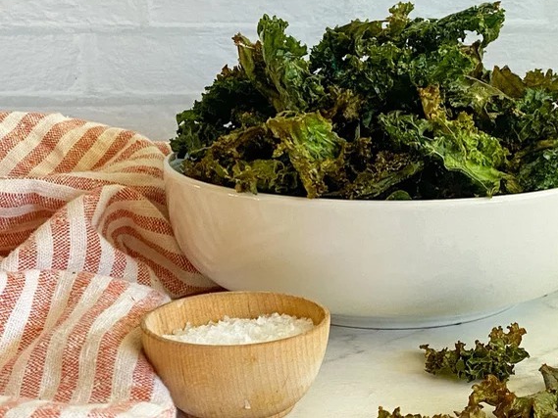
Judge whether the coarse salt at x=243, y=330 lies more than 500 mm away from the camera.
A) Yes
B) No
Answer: A
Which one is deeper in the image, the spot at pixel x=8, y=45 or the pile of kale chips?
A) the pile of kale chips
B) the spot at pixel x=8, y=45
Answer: B
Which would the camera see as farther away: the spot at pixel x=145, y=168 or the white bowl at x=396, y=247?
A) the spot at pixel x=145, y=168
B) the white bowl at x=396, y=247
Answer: A
